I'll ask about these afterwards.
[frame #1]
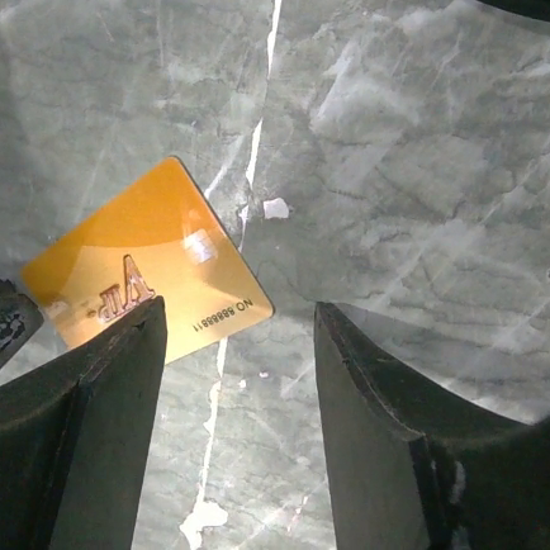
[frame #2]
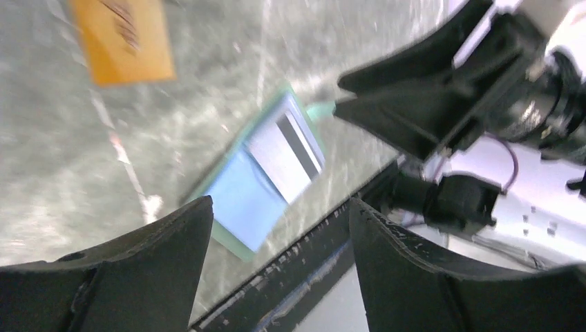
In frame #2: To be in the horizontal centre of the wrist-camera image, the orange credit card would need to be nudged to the right.
